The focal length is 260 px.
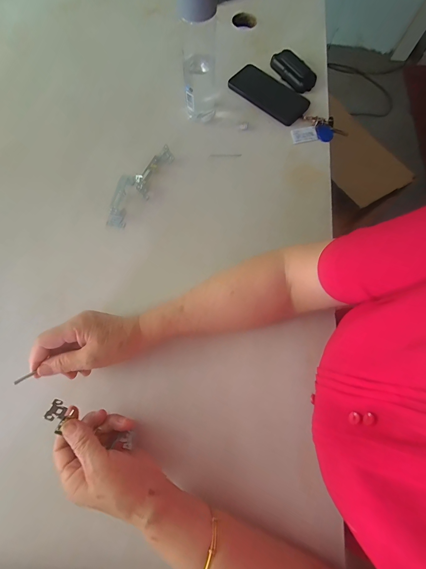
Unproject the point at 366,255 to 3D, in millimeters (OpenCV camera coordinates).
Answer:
(162, -32, 271)

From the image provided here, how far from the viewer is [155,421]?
353 millimetres

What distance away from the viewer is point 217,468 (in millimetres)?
345

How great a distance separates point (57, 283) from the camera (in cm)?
42.3

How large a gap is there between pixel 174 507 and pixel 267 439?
0.462 feet

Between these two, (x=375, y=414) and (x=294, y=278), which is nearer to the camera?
(x=375, y=414)

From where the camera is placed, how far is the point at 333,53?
172.0cm

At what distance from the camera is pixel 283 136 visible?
0.50 meters

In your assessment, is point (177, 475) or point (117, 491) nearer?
point (117, 491)

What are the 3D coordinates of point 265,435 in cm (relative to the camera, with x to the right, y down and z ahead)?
(7.3, 20.7, 36.3)

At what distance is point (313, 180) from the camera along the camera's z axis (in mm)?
472

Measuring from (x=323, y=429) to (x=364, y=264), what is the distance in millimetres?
181

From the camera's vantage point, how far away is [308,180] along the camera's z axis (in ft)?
1.56

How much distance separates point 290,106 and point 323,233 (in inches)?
11.88

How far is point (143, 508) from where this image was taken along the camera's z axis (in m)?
0.27

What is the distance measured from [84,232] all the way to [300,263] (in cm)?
35.7

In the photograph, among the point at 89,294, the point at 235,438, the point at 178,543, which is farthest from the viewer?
the point at 89,294

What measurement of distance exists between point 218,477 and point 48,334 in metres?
0.28

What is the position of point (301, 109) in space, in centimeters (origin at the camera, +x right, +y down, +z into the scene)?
(18.7, -37.2, 53.6)

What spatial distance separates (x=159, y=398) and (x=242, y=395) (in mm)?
119

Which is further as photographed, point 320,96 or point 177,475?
point 320,96

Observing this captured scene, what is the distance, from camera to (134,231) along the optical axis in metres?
0.45

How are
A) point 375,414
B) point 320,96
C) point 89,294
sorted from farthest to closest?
point 320,96 → point 89,294 → point 375,414
